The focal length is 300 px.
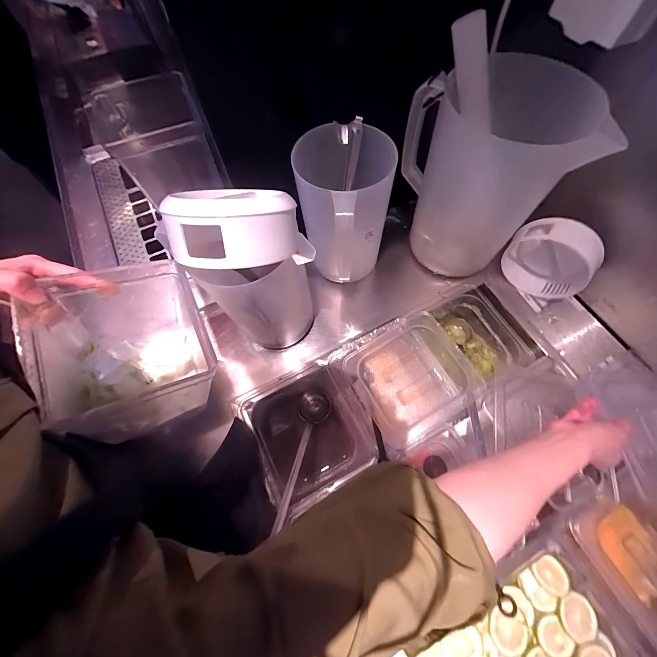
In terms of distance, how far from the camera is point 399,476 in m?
0.256

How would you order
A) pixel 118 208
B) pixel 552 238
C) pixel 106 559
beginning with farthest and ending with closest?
pixel 118 208 → pixel 552 238 → pixel 106 559

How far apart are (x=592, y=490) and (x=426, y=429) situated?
0.724 feet

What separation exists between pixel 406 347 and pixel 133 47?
146.8cm

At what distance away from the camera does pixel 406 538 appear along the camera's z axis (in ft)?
0.686

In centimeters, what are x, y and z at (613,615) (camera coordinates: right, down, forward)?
(35.2, 35.1, 37.0)

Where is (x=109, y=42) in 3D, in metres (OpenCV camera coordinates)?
(-0.808, -1.064, 1.109)

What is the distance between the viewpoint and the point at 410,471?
25.8 cm

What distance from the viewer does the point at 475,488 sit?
0.882ft

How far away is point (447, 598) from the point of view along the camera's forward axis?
20.1 centimetres

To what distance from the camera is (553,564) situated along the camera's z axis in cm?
38.8

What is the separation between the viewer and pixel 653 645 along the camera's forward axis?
345 millimetres

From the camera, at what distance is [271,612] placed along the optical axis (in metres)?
0.154

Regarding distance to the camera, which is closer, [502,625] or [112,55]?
[502,625]

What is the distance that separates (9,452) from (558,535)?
0.553 m

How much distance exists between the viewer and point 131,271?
12.78 inches

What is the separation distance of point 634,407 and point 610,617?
10.40 inches

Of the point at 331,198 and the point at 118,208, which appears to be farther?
the point at 118,208

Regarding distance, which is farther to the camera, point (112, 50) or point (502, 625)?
point (112, 50)

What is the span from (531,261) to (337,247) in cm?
34.3

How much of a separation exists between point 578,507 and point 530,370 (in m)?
0.184

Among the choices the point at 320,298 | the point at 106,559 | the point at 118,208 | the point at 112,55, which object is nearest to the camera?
the point at 106,559

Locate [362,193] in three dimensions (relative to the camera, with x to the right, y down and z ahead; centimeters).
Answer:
(4.2, -16.5, 35.9)
